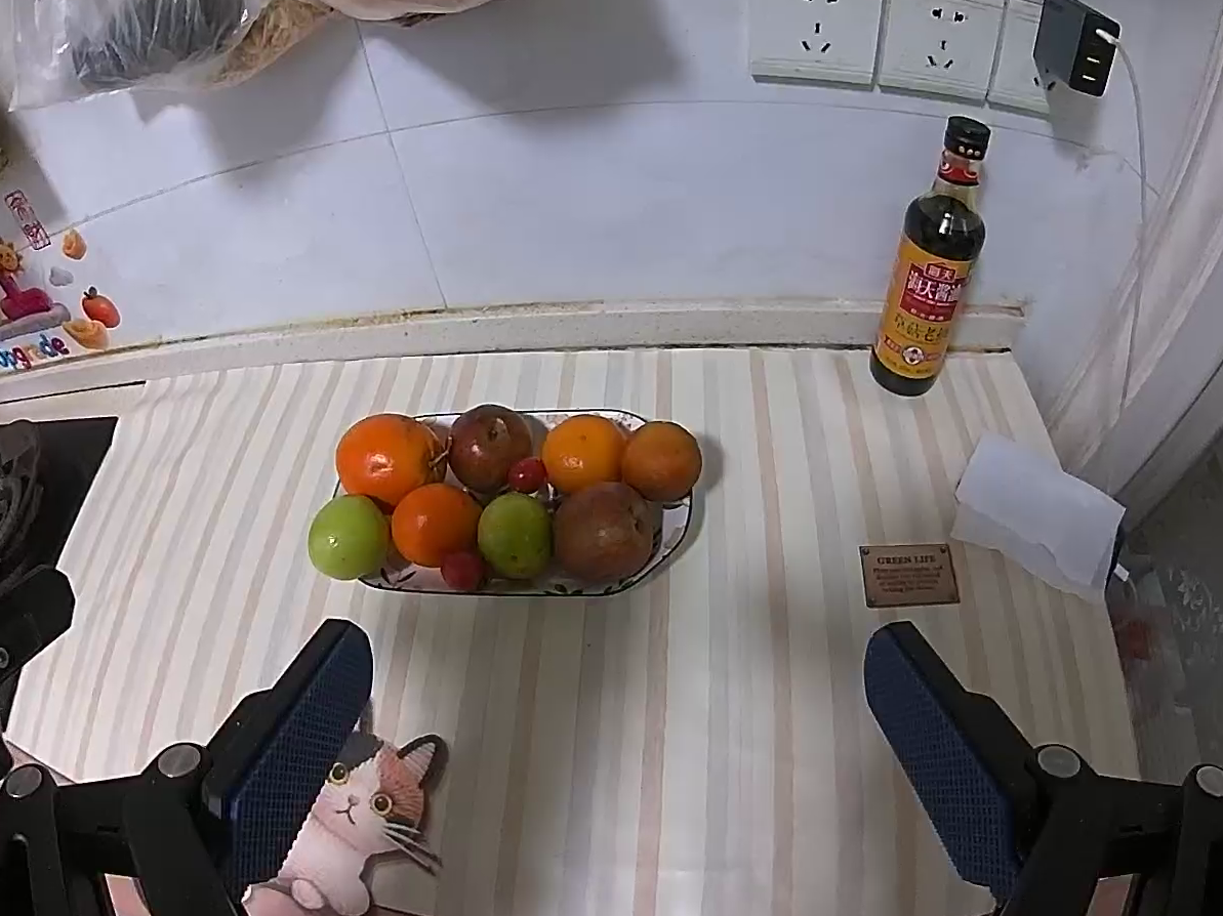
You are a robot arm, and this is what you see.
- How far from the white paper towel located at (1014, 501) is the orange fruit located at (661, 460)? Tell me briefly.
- My estimate is 275 mm.
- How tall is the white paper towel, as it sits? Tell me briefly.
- It stands 28 mm high.
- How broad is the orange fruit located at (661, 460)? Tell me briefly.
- My estimate is 51 mm.
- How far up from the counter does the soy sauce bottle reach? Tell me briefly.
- I'd say 234 mm.
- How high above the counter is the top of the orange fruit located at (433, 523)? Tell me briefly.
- Its top is 62 mm up.
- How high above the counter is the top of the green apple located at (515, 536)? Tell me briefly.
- Its top is 55 mm up.
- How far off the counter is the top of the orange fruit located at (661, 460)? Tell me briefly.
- Its top is 71 mm up.
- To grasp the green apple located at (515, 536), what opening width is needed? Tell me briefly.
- Roughly 48 mm.
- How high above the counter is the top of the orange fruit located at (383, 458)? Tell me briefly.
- It reaches 78 mm.
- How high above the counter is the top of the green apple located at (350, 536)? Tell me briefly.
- It reaches 75 mm.
